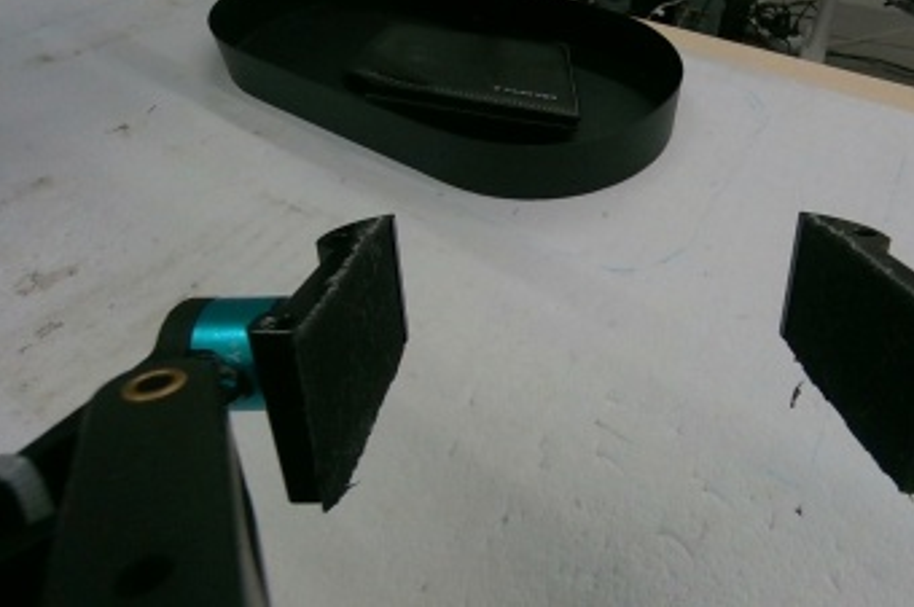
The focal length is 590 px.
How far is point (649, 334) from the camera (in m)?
0.216
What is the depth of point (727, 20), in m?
1.593
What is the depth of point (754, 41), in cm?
176.1
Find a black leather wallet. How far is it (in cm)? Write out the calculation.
Location: (495, 76)
Edge pixels: (355, 57), (573, 88)
Apparent span = √((573 - 355)² + (88 - 57)²) = 220 px
Real span ≈ 10.8 cm
Depth = focal length · real span / apparent span = 590 · 10.8 / 220 = 29.0 cm
